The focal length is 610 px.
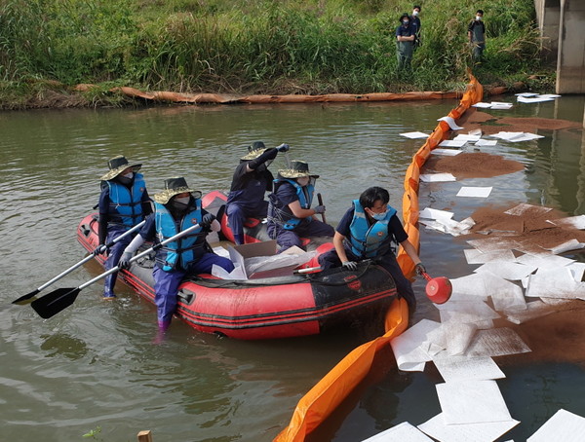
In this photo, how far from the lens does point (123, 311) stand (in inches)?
238

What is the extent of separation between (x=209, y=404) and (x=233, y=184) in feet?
10.8

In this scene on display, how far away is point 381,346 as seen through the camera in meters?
4.85

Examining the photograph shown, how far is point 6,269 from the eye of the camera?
704cm

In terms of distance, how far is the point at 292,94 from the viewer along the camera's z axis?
1730 centimetres

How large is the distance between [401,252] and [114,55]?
15.0 m

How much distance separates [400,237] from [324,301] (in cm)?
94

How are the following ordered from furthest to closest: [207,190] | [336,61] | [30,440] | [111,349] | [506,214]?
[336,61], [207,190], [506,214], [111,349], [30,440]

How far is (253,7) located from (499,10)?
8.40 metres

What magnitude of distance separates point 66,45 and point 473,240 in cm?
1610

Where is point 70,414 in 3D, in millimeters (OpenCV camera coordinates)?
(-1646, 1436, 4527)

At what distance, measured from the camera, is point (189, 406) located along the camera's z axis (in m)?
4.58

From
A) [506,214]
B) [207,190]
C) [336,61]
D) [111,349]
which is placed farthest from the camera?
[336,61]

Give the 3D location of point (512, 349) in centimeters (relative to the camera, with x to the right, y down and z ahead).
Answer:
(175, 103, 485)

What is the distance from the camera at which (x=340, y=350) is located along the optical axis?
5145mm

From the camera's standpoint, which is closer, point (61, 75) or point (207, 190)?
point (207, 190)

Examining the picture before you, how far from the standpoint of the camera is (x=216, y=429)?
14.1 ft

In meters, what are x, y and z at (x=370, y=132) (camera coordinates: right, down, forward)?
(1.68, -1.89, 13.05)

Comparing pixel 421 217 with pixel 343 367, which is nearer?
pixel 343 367

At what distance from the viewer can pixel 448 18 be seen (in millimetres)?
18250

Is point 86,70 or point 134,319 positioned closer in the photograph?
point 134,319

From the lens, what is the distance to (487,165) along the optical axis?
1015cm

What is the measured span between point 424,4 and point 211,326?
19621 millimetres
